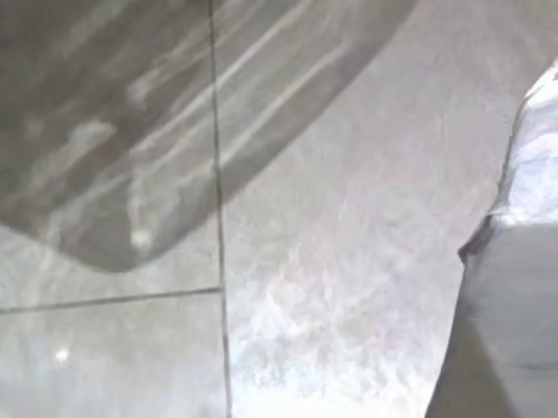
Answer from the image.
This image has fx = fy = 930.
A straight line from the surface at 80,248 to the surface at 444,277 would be 28.4 cm long.
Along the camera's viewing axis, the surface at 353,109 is 79.8 cm out.
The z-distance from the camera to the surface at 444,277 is 75.6 cm.
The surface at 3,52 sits 83.2 cm from the camera.
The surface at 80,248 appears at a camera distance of 78.0 cm.
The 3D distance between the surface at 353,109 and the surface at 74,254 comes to 24.7 cm.
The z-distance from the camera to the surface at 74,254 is 77.9 cm.
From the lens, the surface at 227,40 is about 82.2 cm away.
